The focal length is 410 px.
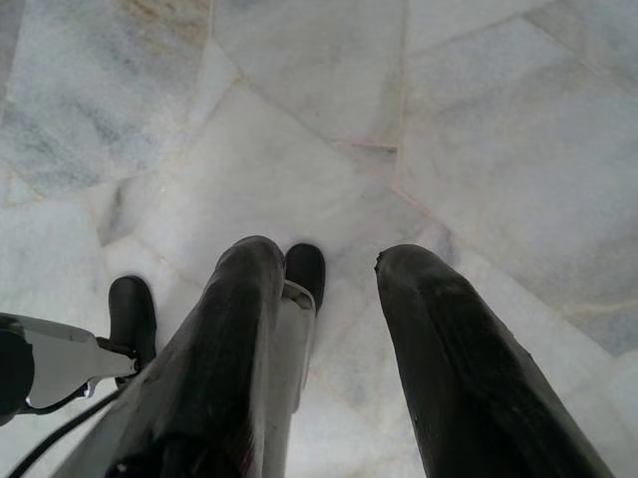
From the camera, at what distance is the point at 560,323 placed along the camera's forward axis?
0.621 metres

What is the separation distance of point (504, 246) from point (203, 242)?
0.479m

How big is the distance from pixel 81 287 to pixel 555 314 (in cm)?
77.3

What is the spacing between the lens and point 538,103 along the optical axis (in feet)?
2.034

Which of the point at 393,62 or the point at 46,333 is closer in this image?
the point at 46,333

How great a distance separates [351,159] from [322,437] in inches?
17.73

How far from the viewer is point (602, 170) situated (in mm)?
616

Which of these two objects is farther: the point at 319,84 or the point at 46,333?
the point at 319,84

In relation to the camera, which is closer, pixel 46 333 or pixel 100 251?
pixel 46 333

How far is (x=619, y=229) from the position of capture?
614mm

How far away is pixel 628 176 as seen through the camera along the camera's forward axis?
0.614 m

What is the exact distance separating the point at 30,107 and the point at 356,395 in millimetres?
724

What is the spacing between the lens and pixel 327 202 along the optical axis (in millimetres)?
637

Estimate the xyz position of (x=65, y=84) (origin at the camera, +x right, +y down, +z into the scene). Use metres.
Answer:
(-0.422, -0.251, 0.669)

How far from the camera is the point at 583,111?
2.027 feet

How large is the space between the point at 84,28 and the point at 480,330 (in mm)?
813

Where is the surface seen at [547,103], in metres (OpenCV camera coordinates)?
(0.358, -0.204, 0.620)

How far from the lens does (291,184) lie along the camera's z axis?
64.1 centimetres

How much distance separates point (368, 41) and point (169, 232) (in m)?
0.443

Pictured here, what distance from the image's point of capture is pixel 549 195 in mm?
620

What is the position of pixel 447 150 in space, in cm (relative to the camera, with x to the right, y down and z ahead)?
(20.2, -13.0, 62.6)
